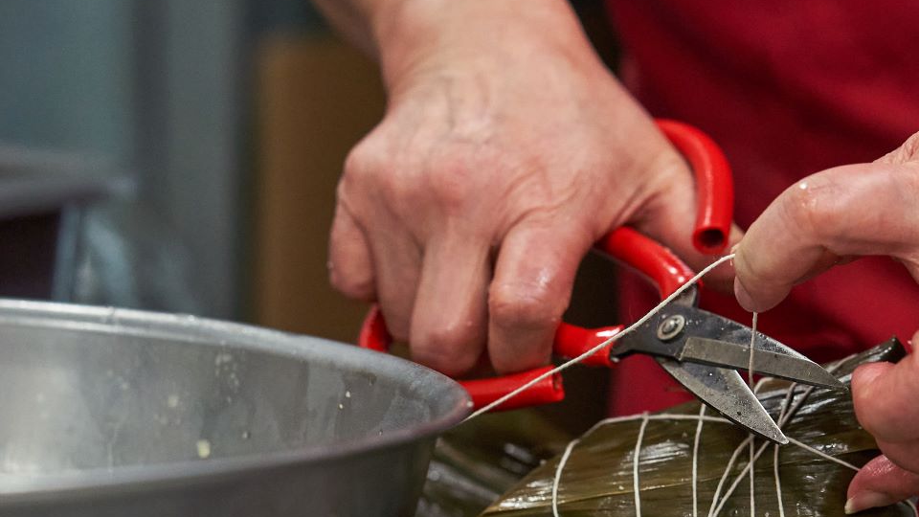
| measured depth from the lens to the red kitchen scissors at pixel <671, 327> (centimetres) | 68.4 |
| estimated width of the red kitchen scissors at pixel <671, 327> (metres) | 0.098 |
